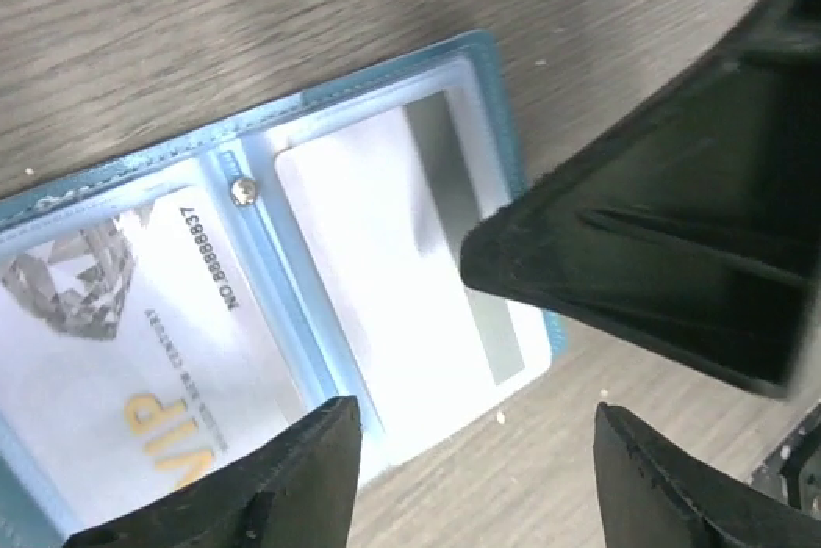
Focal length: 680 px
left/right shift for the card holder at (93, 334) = Left 0.083m.
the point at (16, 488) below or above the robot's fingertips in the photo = Below.
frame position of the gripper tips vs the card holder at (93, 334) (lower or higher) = Lower.
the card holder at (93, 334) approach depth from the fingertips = 0.012m.
